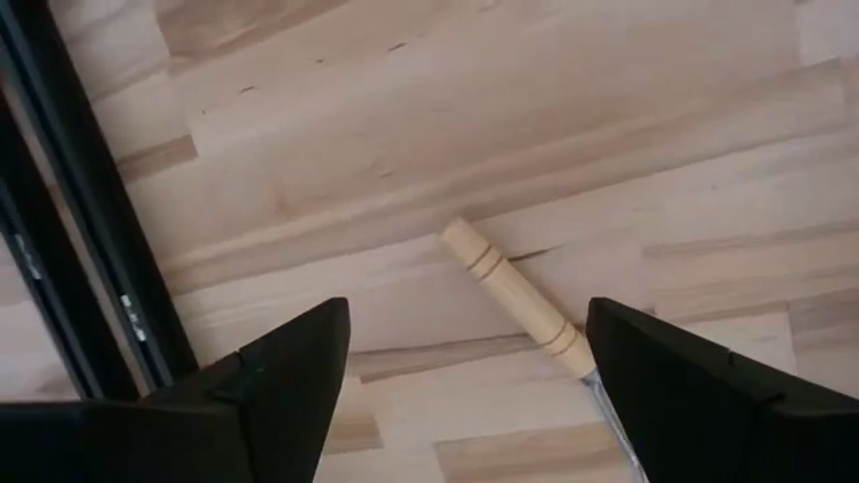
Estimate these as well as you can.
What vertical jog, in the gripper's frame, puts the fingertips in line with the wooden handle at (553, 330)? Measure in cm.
Down by 4.5 cm.
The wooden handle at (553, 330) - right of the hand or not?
Yes.
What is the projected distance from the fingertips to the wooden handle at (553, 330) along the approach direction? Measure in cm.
7.0 cm.
